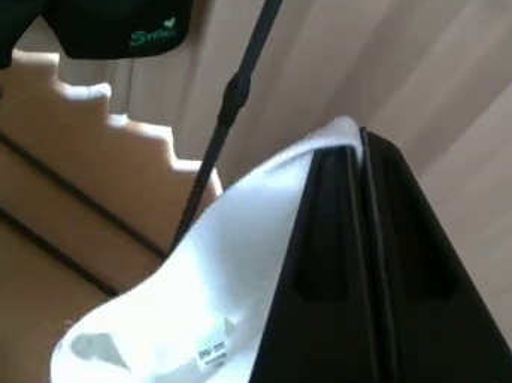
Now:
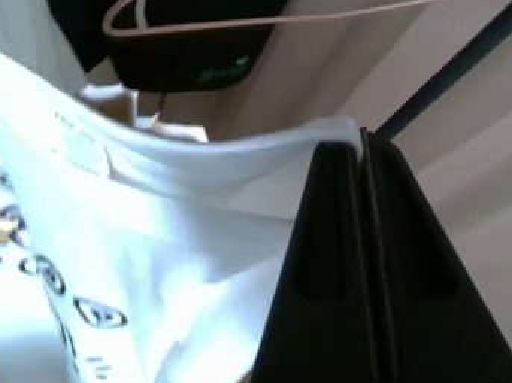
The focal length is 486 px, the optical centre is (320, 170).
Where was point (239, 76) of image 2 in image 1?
[174, 41]
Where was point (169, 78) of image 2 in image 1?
[103, 40]
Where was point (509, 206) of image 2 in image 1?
[446, 155]
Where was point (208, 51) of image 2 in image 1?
[132, 9]
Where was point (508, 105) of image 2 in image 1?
[423, 49]
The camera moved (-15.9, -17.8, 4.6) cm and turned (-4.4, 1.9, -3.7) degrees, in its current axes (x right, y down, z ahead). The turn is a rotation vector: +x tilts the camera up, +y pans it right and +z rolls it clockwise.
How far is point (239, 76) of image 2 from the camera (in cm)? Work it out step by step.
In image 1: (174, 41)
Lens distortion: small
Without the rotation = (174, 41) rotated by (4.4, -1.9, 3.7) degrees = (163, -12)
Disparity in y = -12 - 76 = -88 px
Pixels from centre = -12 - 170 = -182 px
Depth = (focal length * move down - pixels from centre * move ahead) / disparity = (486 * (-17.8) - (-182) * 4.6) / (-88) = (-8650.8 - (-837.2)) / (-88) = -7813.6 / (-88) = 88.8 cm
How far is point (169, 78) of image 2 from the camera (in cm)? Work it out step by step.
In image 1: (103, 40)
Lens distortion: small
Without the rotation = (103, 40) rotated by (4.4, -1.9, 3.7) degrees = (88, -18)
Disparity in y = -18 - 78 = -96 px
Pixels from centre = -18 - 170 = -188 px
Depth = (focal length * move down - pixels from centre * move ahead) / disparity = (486 * (-17.8) - (-188) * 4.6) / (-96) = (-8650.8 - (-864.8)) / (-96) = -7786 / (-96) = 81.1 cm
